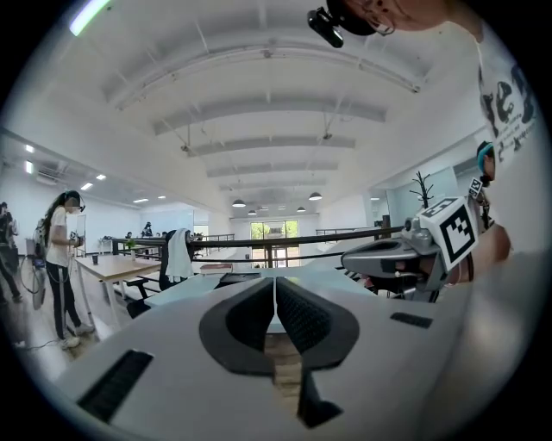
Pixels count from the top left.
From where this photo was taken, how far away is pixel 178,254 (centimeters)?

115.6

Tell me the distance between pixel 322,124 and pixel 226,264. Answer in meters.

3.804

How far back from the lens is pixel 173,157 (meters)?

3.108

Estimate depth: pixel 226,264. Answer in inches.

46.5

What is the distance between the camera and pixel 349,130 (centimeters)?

296.4

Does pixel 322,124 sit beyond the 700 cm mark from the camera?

No

